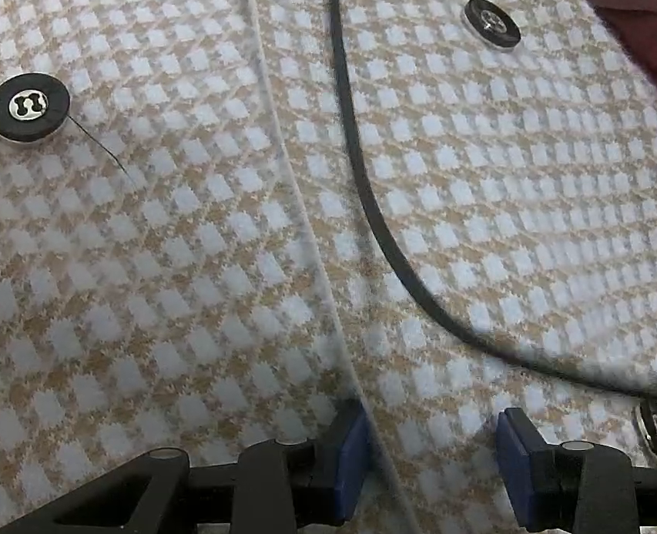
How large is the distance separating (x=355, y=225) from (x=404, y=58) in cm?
6.8

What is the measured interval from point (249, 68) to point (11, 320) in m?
0.110

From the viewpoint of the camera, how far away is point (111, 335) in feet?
0.426

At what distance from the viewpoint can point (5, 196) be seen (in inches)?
5.24

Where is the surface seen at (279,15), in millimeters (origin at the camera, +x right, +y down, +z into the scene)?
(-20, -88, 188)

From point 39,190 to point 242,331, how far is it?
67 mm

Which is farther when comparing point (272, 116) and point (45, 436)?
point (272, 116)

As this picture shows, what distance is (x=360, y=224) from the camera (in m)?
0.164

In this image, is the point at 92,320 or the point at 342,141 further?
the point at 342,141

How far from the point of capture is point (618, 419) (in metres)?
0.161

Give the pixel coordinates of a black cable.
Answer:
[356,148]

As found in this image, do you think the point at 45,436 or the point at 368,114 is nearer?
the point at 45,436

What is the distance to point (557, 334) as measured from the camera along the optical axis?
0.526 feet

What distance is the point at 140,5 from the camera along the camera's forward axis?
18.1 cm

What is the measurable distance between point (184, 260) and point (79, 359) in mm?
38

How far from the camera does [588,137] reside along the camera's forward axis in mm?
196

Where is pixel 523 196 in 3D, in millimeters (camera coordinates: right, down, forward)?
(62, -23, 176)

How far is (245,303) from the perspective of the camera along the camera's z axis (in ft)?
0.484
